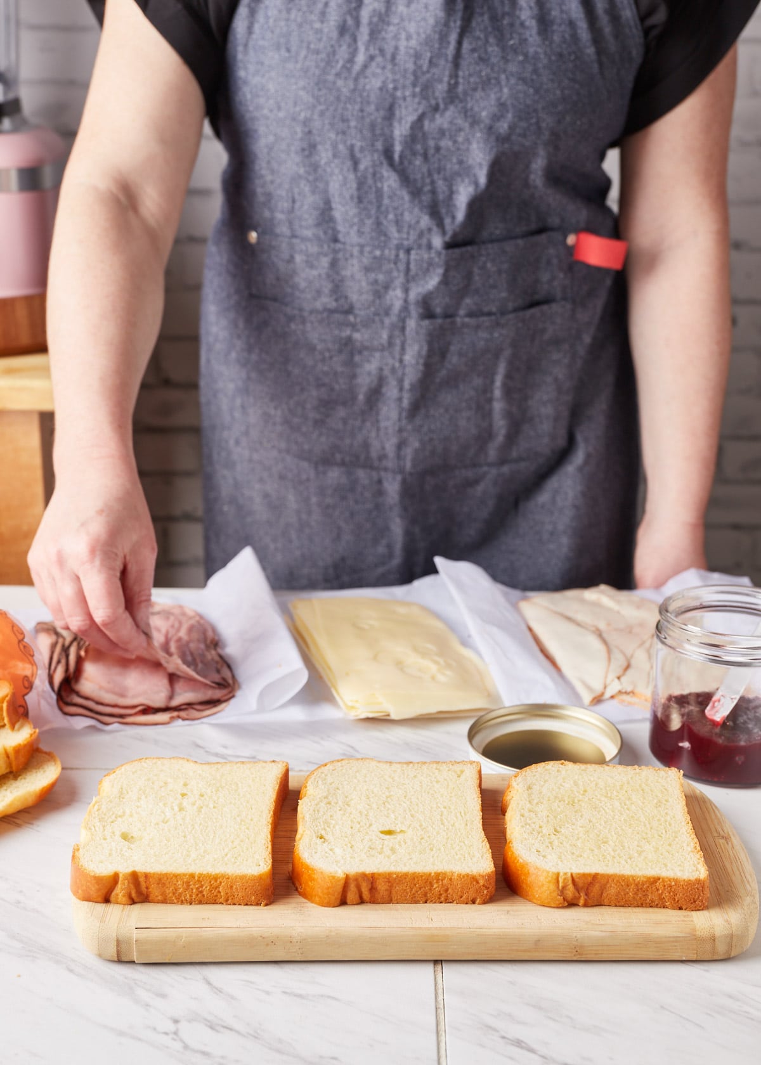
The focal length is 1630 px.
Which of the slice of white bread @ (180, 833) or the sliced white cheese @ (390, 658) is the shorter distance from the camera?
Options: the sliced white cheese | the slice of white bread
the slice of white bread
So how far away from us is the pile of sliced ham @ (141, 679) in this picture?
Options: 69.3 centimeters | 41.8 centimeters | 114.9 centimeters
114.9 centimeters
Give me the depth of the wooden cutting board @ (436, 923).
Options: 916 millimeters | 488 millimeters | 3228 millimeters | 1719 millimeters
916 millimeters
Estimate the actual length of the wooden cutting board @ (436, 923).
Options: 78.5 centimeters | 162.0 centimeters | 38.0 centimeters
38.0 centimeters
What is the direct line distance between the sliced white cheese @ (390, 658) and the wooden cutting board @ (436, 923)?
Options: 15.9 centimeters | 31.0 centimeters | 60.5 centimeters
31.0 centimeters
